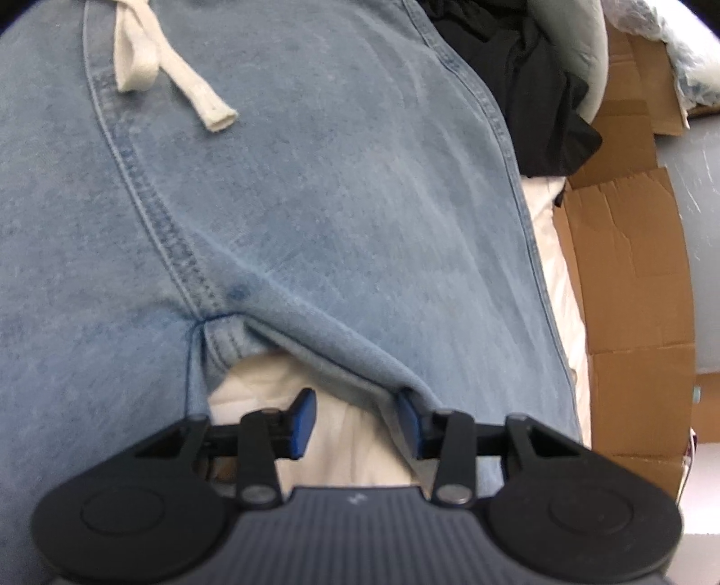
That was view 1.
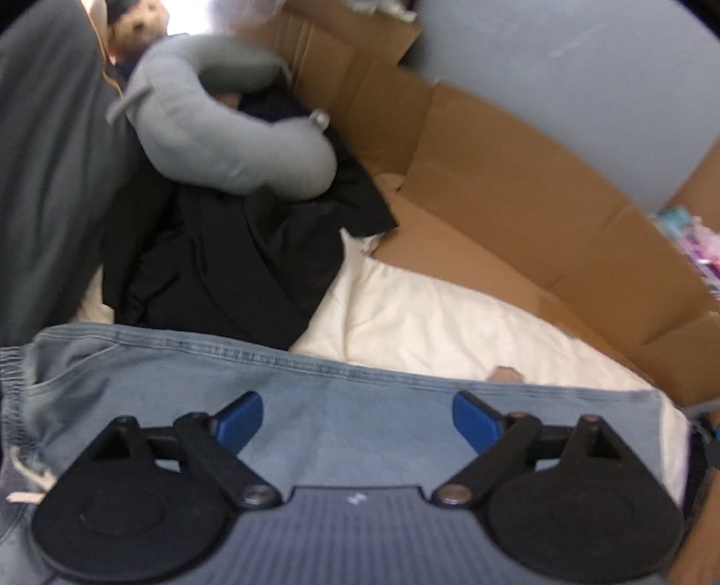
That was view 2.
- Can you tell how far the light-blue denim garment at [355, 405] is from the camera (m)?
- 0.334m
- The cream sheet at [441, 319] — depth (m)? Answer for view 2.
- 0.405m
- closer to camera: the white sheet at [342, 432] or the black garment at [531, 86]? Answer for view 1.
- The white sheet
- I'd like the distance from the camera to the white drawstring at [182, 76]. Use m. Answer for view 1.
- 0.117m
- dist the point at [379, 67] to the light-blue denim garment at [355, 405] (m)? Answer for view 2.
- 0.421m
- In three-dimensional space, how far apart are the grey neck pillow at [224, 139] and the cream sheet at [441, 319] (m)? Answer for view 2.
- 0.321m
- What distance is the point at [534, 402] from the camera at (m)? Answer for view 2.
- 0.374m
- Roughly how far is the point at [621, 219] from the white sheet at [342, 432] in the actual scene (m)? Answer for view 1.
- 0.554m
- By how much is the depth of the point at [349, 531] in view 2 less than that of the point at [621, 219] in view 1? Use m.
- 0.359m
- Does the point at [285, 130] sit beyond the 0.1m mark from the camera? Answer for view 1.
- Yes
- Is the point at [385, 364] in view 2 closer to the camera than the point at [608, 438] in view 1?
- Yes
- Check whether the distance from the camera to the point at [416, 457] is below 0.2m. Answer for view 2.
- No
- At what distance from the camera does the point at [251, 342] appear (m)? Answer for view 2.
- 0.313m
